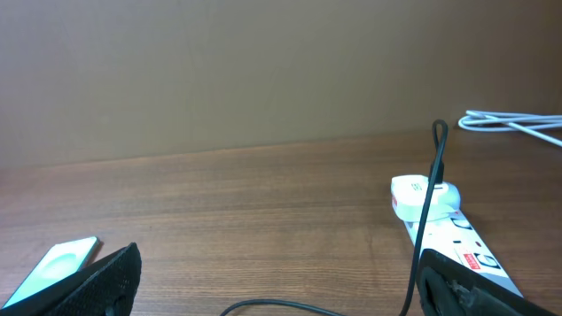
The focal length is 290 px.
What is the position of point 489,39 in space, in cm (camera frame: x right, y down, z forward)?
(38.0, -21.6, 52.0)

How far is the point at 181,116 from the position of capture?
63.2cm

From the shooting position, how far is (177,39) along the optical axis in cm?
55.7

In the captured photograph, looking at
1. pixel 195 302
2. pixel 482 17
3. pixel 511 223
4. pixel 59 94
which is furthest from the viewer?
pixel 59 94

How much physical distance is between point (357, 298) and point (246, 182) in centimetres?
28.1

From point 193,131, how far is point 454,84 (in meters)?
0.550

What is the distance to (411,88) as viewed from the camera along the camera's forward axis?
22.46 inches

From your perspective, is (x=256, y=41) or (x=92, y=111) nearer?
(x=256, y=41)

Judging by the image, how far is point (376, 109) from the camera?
0.596 m

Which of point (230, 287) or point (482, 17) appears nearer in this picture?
point (230, 287)

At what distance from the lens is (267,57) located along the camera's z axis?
563 millimetres

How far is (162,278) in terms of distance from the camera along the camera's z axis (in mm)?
336

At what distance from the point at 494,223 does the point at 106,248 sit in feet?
1.661

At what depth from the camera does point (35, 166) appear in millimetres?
721

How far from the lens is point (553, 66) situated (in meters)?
0.532

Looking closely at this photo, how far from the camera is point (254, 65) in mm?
571

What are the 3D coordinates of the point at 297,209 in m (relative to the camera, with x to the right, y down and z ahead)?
(0.024, 0.075, 0.423)

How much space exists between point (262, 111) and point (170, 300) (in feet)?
1.331

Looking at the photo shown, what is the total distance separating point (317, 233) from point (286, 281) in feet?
0.267

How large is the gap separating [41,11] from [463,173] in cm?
81.8

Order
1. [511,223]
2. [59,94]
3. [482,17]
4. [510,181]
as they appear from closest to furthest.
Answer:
[511,223] < [510,181] < [482,17] < [59,94]

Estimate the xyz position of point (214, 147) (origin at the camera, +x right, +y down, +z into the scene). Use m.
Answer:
(-0.152, -0.025, 0.661)

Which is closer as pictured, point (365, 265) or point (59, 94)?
point (365, 265)
